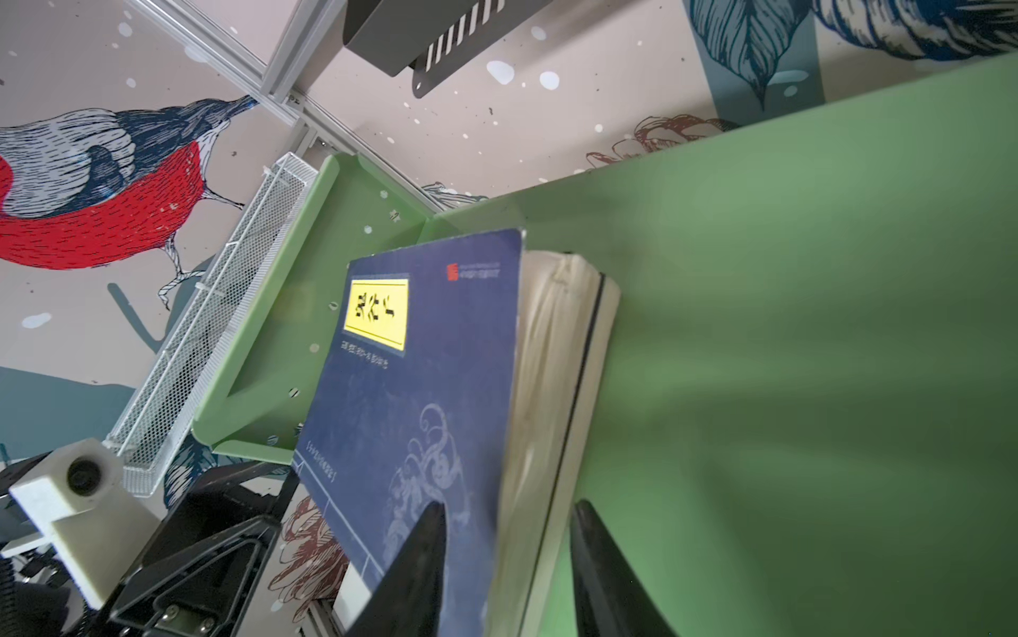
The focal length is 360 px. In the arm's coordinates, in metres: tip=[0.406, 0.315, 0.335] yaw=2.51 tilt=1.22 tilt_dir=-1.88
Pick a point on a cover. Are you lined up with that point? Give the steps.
Cover: pixel (401, 443)
Where the gripper would land if lowered vertically: (589, 533)
Gap right in the picture ≈ -0.058 m
Gap up in the picture ≈ 0.030 m
Picture right, in the arm's axes = (cos(yaw), sin(yaw)) = (cos(2.51), sin(2.51)) = (-0.807, 0.590)
Picture up, in the arm's axes = (-sin(yaw), cos(yaw)) = (-0.590, -0.807)
Move = gap right × picture right + gap up × picture up = -0.058 × (-0.807, 0.590) + 0.030 × (-0.590, -0.807) = (0.029, -0.058) m
Goal = tip + move = (0.406, 0.315) + (0.029, -0.058) = (0.435, 0.257) m
Length of the move = √(0.029² + (-0.058)²) = 0.065 m
Lined up (within 0.02 m)? 0.065 ≥ 0.02, so no
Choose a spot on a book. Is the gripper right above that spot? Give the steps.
Book: pixel (450, 412)
Where the gripper would land if lowered vertically: (589, 533)
Gap right in the picture ≈ -0.022 m
Gap up in the picture ≈ 0.032 m
Picture right, in the arm's axes = (cos(yaw), sin(yaw)) = (cos(2.51), sin(2.51)) = (-0.807, 0.590)
Picture up, in the arm's axes = (-sin(yaw), cos(yaw)) = (-0.590, -0.807)
Move = gap right × picture right + gap up × picture up = -0.022 × (-0.807, 0.590) + 0.032 × (-0.590, -0.807) = (-0.001, -0.039) m
Goal = tip + move = (0.406, 0.315) + (-0.001, -0.039) = (0.405, 0.276) m
Length of the move = √((-0.001)² + (-0.039)²) = 0.039 m
Lined up (within 0.02 m)? 0.039 ≥ 0.02, so no
